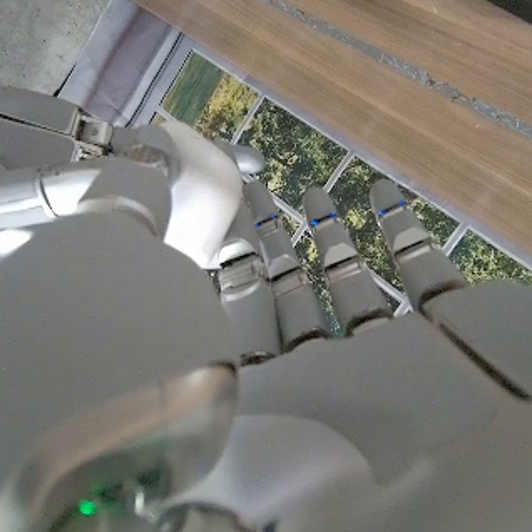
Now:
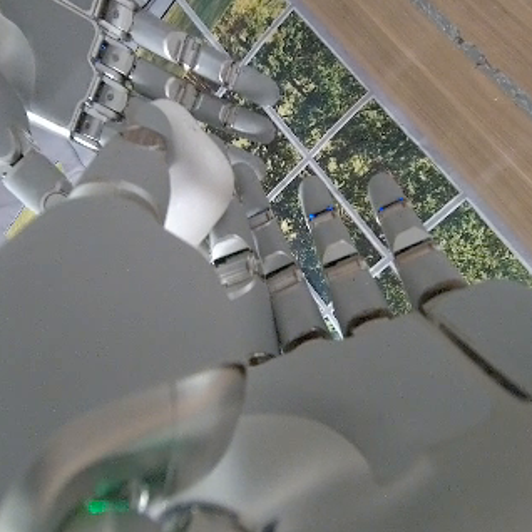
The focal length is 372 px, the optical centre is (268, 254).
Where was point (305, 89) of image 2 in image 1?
[289, 162]
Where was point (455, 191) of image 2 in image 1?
[456, 223]
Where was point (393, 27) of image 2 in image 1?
[364, 88]
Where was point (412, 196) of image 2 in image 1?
hidden
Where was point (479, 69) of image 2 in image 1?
[455, 102]
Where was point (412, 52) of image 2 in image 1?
[386, 105]
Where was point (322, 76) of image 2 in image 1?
[303, 147]
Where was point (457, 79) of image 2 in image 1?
[435, 117]
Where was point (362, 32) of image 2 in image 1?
[333, 100]
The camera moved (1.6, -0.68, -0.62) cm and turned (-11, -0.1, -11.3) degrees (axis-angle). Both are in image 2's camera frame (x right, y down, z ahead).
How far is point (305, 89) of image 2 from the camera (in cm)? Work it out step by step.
In image 1: (289, 162)
Lens distortion: small, but non-square pixels can throw off triangulation
Depth ≈ 59.4 cm
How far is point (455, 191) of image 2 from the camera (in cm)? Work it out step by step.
In image 1: (456, 223)
Lens distortion: small, but non-square pixels can throw off triangulation
Depth ≈ 51.4 cm
